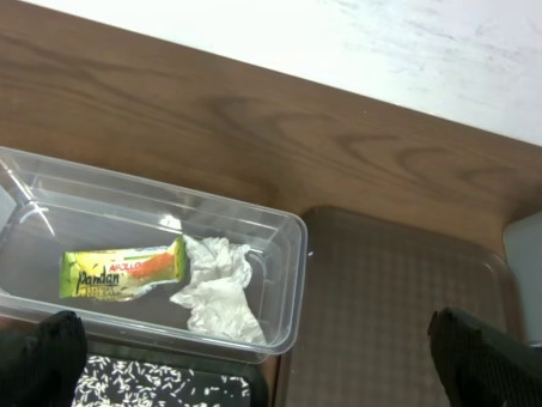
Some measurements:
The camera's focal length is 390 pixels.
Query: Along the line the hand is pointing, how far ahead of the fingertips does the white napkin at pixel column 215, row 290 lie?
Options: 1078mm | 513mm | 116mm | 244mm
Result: 244mm
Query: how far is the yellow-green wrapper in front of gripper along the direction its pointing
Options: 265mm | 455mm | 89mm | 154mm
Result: 265mm
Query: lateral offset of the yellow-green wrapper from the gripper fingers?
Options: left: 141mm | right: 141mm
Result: left: 141mm
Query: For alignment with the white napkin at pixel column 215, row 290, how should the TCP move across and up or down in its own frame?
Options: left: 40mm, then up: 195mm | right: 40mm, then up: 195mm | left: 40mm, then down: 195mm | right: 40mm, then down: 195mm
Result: left: 40mm, then down: 195mm
